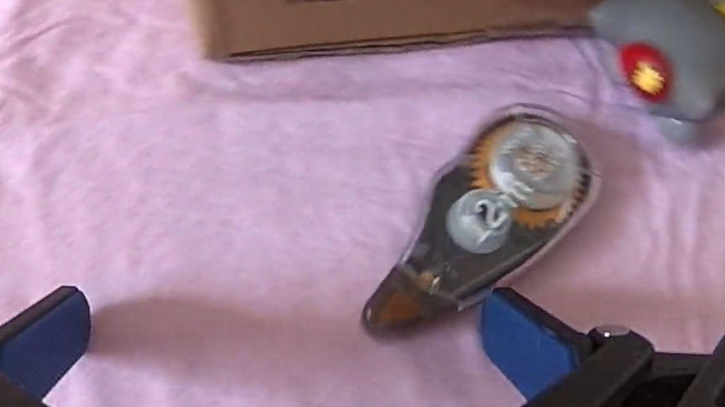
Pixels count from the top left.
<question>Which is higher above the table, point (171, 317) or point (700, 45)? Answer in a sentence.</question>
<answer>The one that's higher is point (700, 45).</answer>
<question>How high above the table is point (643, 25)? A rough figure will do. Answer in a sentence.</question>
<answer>Relative to the table, the height of point (643, 25) is 3 centimetres.</answer>
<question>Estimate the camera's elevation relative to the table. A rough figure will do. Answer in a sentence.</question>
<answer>The camera is 15 centimetres above the table.</answer>
